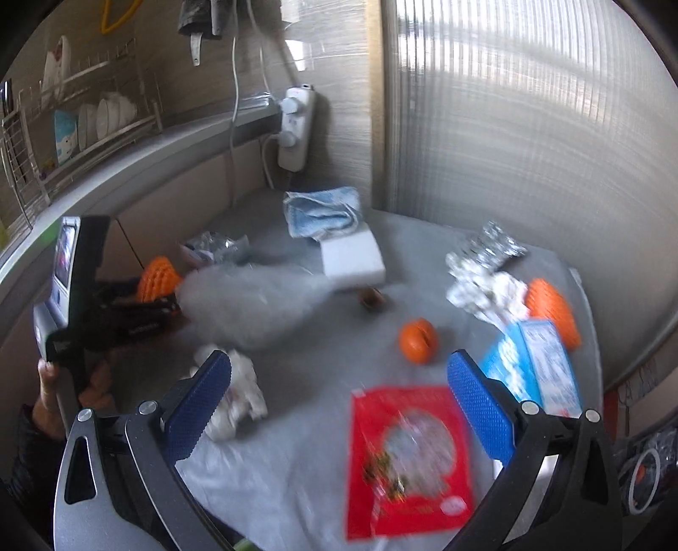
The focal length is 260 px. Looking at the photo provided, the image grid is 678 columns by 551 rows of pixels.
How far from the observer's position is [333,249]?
0.280m

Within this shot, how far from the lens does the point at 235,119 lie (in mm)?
348

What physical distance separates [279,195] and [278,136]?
113 millimetres

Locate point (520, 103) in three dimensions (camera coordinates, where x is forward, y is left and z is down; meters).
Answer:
(0.227, -0.248, -0.240)

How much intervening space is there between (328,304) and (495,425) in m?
0.200

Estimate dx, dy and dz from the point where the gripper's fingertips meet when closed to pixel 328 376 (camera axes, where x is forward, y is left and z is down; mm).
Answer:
(68, 9, 40)

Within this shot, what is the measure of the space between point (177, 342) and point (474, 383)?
0.257 metres

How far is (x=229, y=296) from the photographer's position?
185 mm

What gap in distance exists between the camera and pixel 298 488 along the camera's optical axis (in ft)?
0.437

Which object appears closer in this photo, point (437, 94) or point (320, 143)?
point (437, 94)

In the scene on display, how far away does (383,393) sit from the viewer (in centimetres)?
17.6

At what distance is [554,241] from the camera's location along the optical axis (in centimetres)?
31.8

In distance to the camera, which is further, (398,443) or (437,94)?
(437,94)

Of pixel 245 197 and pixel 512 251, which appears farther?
pixel 245 197

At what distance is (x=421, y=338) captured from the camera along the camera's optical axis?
0.190 meters

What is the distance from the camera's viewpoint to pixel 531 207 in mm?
314

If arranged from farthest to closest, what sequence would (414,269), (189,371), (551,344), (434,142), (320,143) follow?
(320,143)
(434,142)
(414,269)
(189,371)
(551,344)

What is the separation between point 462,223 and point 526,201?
4.66 inches

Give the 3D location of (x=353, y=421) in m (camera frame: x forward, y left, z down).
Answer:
(0.160, -0.010, 0.097)

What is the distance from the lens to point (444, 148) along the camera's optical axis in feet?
1.092

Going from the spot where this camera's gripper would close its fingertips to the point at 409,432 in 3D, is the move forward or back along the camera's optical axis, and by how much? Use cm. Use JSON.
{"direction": "forward", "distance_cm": 2.2}

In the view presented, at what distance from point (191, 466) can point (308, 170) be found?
49.9cm

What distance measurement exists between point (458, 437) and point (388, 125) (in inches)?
14.68

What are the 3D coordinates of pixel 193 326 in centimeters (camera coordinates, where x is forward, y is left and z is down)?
(23.8, 15.0, 4.8)

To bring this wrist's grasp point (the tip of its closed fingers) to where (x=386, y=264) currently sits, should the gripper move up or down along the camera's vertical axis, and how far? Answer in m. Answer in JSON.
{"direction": "up", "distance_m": 0.054}

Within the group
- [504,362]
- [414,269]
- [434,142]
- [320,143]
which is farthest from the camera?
[320,143]

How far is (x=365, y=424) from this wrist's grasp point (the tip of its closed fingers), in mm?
70
